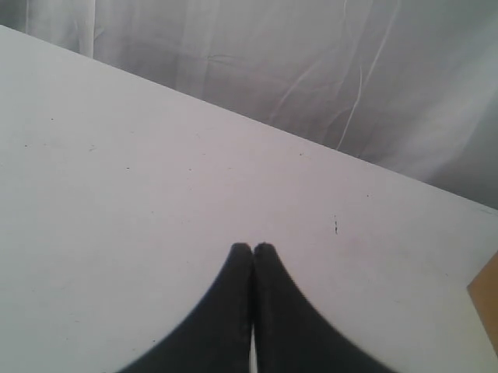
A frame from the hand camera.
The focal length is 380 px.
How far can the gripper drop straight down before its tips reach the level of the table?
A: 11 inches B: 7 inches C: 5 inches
B: 7 inches
